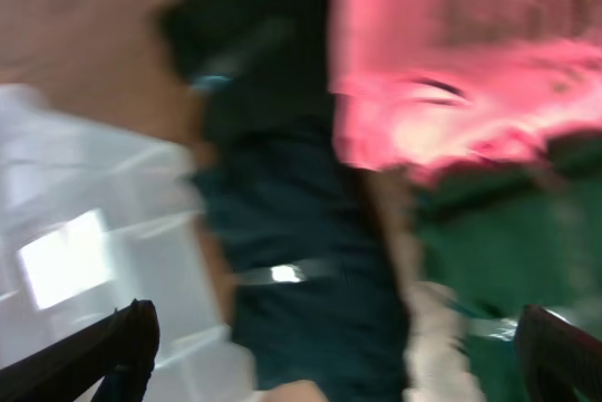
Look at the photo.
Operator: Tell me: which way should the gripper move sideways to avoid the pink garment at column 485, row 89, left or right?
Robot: left
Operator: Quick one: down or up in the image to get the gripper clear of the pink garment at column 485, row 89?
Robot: down
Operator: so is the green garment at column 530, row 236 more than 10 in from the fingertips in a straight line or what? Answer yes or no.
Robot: no
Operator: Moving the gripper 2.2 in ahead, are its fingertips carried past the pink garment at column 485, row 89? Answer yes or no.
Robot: no
